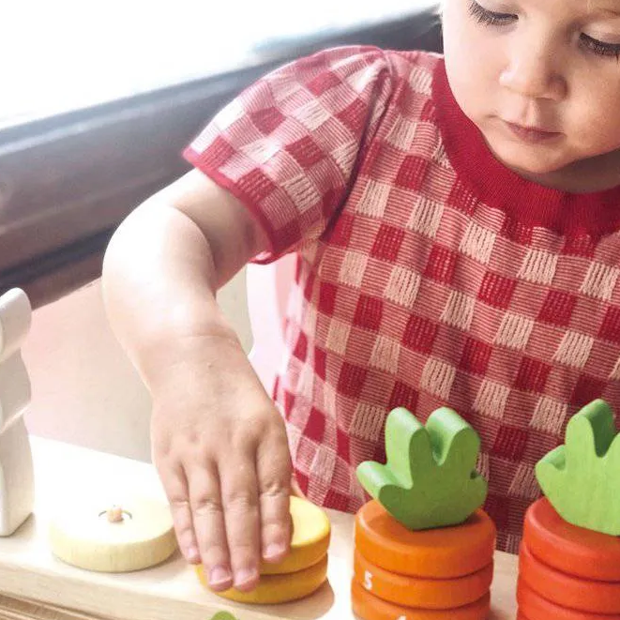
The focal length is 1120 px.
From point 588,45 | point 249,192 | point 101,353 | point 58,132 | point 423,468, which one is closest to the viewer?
point 423,468

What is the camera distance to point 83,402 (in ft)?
3.34

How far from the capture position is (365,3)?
130cm

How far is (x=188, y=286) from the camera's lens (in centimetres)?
62

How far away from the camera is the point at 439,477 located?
20.2 inches

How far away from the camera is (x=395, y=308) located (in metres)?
0.80

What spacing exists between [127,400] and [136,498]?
473 millimetres

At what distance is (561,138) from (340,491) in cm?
33

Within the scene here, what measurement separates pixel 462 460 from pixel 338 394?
0.31m

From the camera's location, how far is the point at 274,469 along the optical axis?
0.53 m

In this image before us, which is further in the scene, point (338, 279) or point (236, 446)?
point (338, 279)

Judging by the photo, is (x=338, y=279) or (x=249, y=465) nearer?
(x=249, y=465)

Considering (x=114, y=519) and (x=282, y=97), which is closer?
(x=114, y=519)

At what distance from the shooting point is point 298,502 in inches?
23.1

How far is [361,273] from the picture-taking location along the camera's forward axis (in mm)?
801

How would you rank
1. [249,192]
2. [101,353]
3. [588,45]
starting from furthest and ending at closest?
1. [101,353]
2. [249,192]
3. [588,45]

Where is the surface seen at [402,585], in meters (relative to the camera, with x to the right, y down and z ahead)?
(0.04, 0.13, 0.51)

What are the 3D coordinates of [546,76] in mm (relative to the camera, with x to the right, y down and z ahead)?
(125, -123, 590)

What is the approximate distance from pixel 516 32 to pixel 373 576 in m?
0.29

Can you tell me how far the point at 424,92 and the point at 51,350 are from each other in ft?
1.25

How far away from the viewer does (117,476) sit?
2.18 feet

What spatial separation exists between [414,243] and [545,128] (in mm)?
176

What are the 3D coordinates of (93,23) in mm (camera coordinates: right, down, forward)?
(-179, -237, 926)
